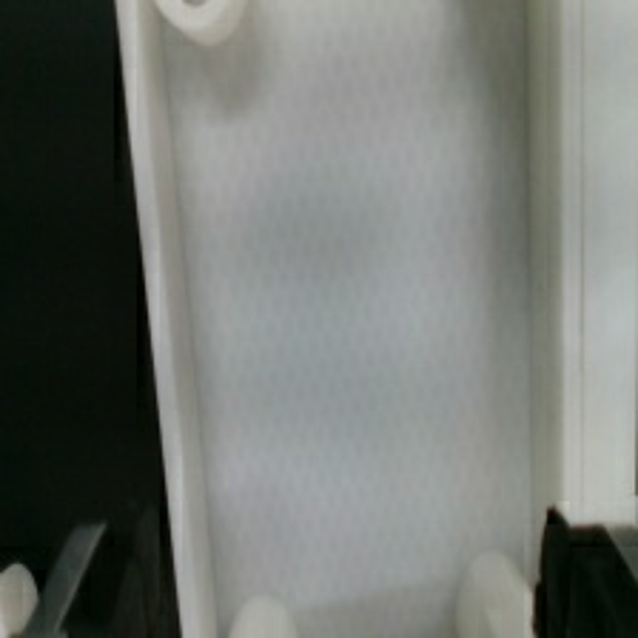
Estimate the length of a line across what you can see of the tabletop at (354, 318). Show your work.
True size ≈ 13.7 cm
Edge pixels: (194, 321), (527, 315)
Size in the image = sqrt((527 - 194)^2 + (321 - 315)^2) = 333 px
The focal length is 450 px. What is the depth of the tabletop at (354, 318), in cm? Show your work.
Depth = focal length * true size / size in the image = 450 * 13.7 / 333 = 18.5 cm
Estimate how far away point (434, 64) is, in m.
0.175
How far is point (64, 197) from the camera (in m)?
0.178
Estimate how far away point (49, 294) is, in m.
0.183
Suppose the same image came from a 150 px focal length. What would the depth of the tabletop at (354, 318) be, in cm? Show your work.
Depth = focal length * true size / size in the image = 150 * 13.7 / 333 = 6.2 cm
